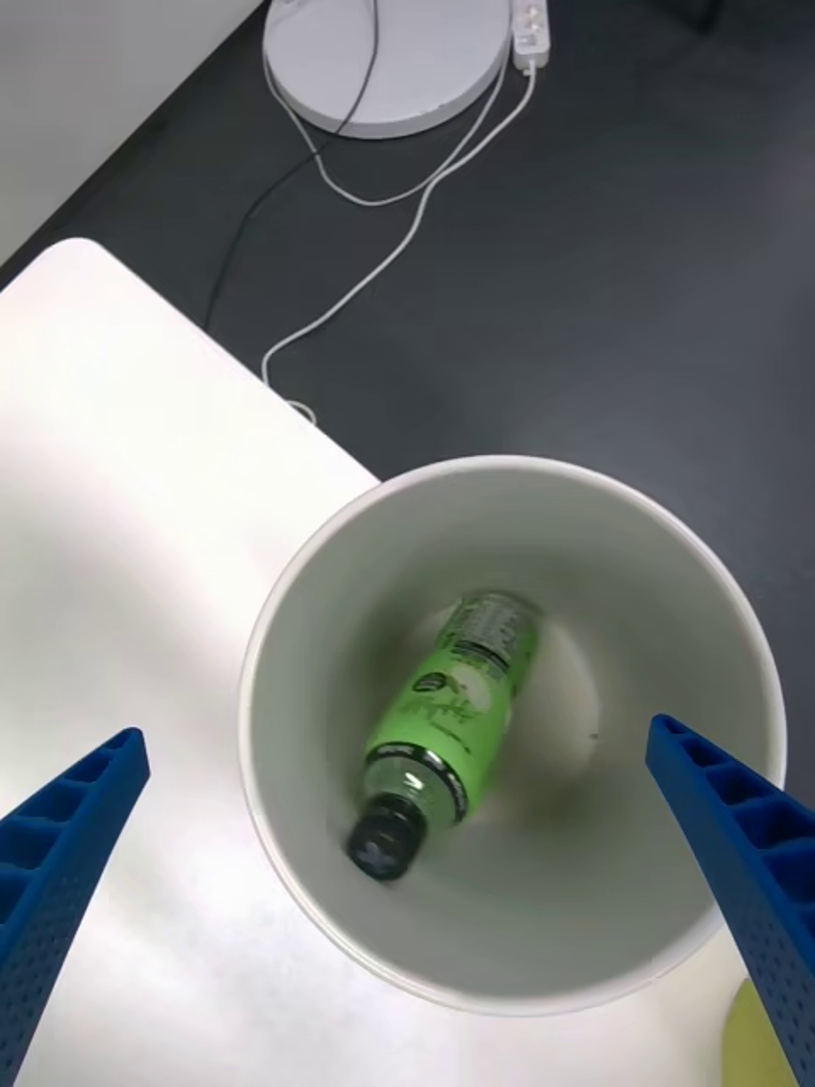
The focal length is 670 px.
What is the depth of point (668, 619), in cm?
30.5
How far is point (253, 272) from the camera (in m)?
1.452
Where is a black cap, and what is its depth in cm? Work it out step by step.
Location: (389, 836)
Edges: (369, 873), (405, 800)
Size in pixels = √((405 - 369)² + (873 - 800)²) = 81 px
Real size ≈ 3.4 cm
Depth = focal length × real size / size in pixels = 670 × 3.4 / 81 = 28.1 cm
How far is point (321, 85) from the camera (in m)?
1.499
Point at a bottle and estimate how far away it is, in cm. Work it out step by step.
Location: (433, 753)
Edges: (384, 715), (495, 757)
Size in pixels = √((495 - 384)² + (757 - 715)²) = 119 px
Real size ≈ 6.0 cm
Depth = focal length × real size / size in pixels = 670 × 6.0 / 119 = 33.8 cm
